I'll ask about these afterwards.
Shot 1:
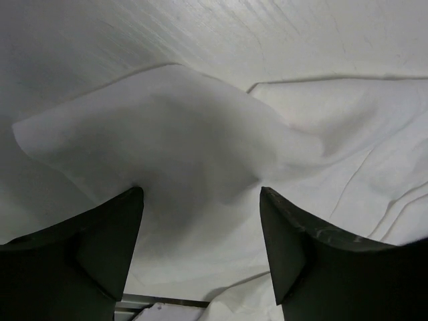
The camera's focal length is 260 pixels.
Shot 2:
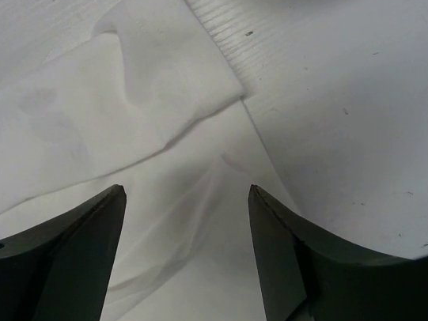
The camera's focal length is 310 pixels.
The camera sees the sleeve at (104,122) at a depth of 192 millimeters.
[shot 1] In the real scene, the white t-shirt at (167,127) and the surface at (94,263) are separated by 67 millimeters, point to point.
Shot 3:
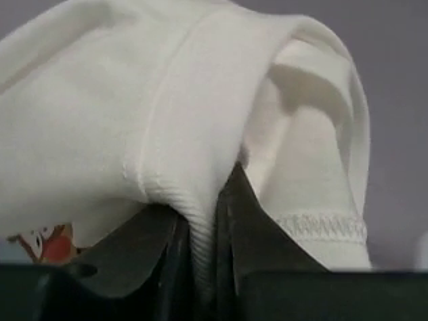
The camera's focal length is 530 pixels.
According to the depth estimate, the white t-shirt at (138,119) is 114 millimeters from the camera.
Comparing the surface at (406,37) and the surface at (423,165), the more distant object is the surface at (423,165).
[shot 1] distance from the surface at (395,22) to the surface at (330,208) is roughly 134 millimeters
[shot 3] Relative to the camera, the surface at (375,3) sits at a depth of 414 millimeters.
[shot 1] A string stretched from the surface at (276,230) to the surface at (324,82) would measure 82 millimeters.
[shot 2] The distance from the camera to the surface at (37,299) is 68 millimeters.
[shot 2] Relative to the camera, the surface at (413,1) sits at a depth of 176 millimeters.
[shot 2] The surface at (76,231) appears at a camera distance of 89 millimeters.
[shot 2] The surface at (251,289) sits 213 millimeters from the camera.
